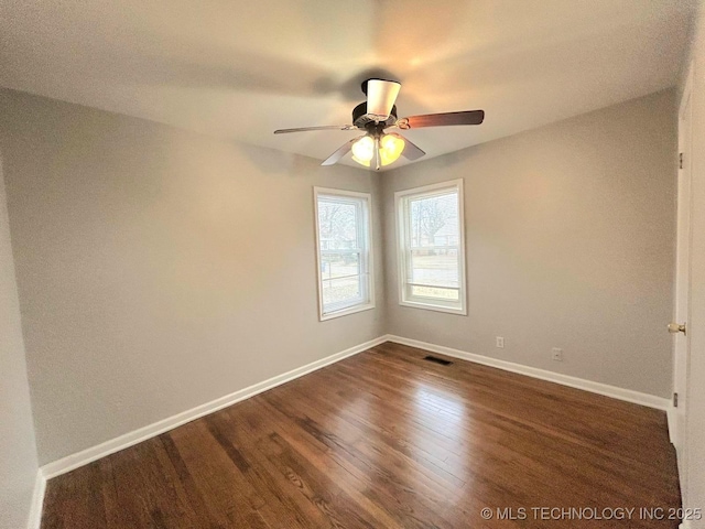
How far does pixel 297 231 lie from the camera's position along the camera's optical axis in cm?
320

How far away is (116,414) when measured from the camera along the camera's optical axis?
2111 millimetres

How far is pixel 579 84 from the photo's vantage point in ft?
6.55

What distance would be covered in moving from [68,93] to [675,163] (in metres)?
4.15

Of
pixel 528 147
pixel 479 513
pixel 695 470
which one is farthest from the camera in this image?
pixel 528 147

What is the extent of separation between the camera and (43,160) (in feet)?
6.07

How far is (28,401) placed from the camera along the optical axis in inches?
68.6

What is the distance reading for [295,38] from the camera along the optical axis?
57.9 inches

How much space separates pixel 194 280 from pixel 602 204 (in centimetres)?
351

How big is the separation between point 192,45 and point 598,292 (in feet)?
11.2

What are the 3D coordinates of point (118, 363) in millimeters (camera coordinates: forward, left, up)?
(2117, 1716, -723)

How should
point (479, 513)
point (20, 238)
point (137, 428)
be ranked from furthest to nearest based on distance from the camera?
1. point (137, 428)
2. point (20, 238)
3. point (479, 513)

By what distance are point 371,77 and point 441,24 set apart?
515mm

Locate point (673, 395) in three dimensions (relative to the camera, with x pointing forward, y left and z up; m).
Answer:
(2.13, -2.37, -0.96)

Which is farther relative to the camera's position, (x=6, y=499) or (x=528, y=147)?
(x=528, y=147)

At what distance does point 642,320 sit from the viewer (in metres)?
2.32

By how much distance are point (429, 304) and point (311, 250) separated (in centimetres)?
170

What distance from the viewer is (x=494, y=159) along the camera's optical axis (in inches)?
119

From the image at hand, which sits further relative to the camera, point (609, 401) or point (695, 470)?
point (609, 401)

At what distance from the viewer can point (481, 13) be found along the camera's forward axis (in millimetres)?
1349

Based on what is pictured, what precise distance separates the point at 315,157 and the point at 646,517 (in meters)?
3.61

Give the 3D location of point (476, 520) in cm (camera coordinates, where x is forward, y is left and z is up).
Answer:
(144, -62, -127)
